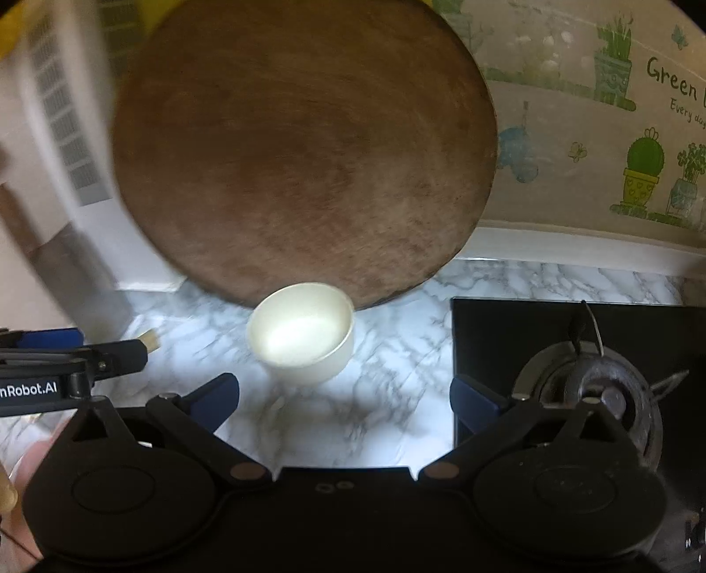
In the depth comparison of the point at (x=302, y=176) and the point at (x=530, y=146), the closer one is the point at (x=302, y=176).
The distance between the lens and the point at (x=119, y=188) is 11 in.
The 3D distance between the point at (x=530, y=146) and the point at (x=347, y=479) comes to 17 in.
